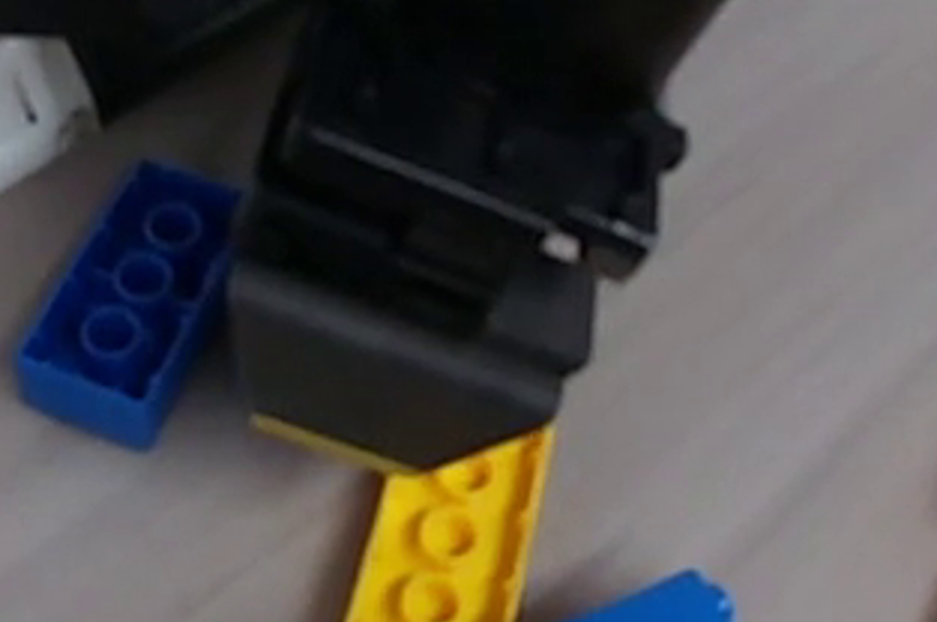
<question>Which side of the blue brick at (127, 321), left or right, should a spoon go if it must sit between the blue brick at (127, 321) and the yellow brick at (435, 605) in the picture?
a. left
b. right</question>
<answer>b</answer>
<question>To narrow the gap between the blue brick at (127, 321) and the yellow brick at (435, 605) by nudging only the yellow brick at (435, 605), which side of the yellow brick at (435, 605) do you touch, left or right, in the camera's view?
a. right
b. left</question>
<answer>a</answer>
